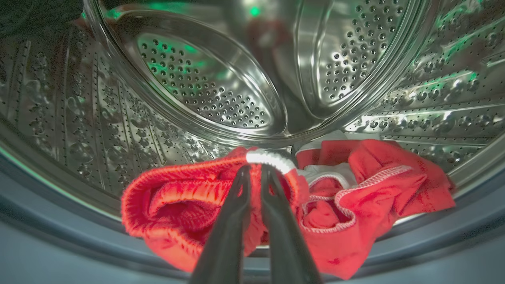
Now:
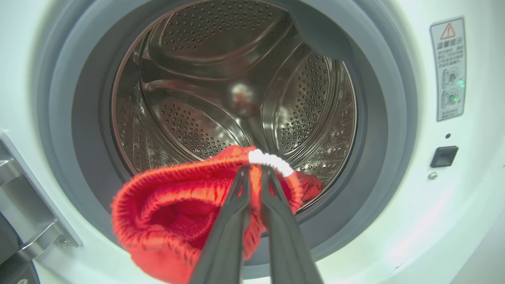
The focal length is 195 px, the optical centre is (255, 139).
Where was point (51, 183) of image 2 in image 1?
out of view
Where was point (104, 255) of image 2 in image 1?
out of view
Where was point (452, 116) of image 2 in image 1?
out of view
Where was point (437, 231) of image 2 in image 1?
out of view
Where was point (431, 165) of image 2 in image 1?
out of view
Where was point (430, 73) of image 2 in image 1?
out of view
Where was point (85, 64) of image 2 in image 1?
out of view
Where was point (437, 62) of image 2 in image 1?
out of view
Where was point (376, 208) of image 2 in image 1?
out of view
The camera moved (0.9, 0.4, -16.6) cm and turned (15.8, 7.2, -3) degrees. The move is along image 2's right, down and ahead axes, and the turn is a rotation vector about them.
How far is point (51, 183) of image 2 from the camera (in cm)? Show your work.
Same point in image 1: out of view, so can't triangulate
Depth by eye ~ 16.6 cm
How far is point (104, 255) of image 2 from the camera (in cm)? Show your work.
Same point in image 1: out of view, so can't triangulate
Depth by eye ~ 21.2 cm
